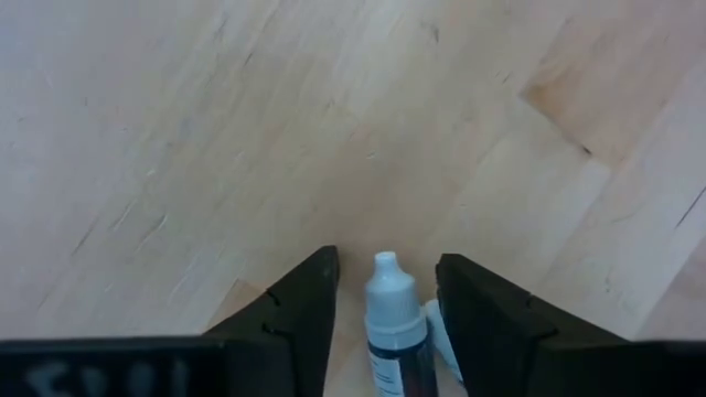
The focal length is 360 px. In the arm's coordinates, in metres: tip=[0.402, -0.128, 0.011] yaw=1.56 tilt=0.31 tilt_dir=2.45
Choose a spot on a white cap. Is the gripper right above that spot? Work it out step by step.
White cap: at (395, 323)
Spot straight below the gripper: (389, 264)
Error right in the picture ~ -0.002 m
Error up in the picture ~ -0.014 m
Picture right, in the arm's axes = (cos(yaw), sin(yaw)) = (cos(1.56), sin(1.56)) = (0.011, 1.000)
Picture up, in the arm's axes = (-sin(yaw), cos(yaw)) = (-1.000, 0.011)
Move = error right * picture right + error up * picture up = -0.002 * (0.011, 1.000) + (-0.014) * (-1.000, 0.011) = (0.014, -0.002) m
Target = tip + move = (0.402, -0.128) + (0.014, -0.002) = (0.416, -0.130) m
Distance to move = sqrt(0.014**2 + (-0.002)**2) = 0.014 m
Lined up (within 0.02 m)? 0.014 < 0.02, so yes
